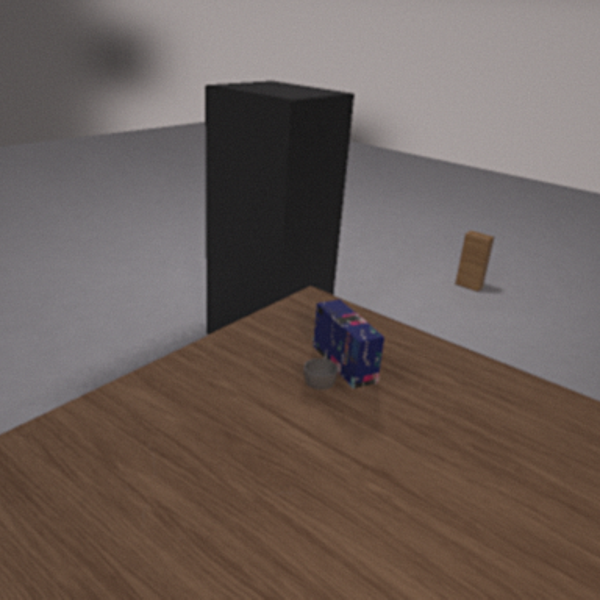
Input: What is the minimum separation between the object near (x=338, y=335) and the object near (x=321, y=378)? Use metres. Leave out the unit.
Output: 0.010
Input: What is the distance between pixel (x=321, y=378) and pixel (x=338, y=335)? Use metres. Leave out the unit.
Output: 0.063
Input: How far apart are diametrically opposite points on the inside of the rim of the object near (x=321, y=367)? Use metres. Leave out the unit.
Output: 0.039
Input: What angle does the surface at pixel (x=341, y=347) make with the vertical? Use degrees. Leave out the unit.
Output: 0
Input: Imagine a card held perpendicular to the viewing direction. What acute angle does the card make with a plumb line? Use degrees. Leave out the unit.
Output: 26
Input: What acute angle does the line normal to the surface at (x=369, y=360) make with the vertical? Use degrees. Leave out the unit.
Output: 90
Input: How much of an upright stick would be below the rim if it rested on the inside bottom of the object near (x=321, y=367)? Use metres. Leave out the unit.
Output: 0.016
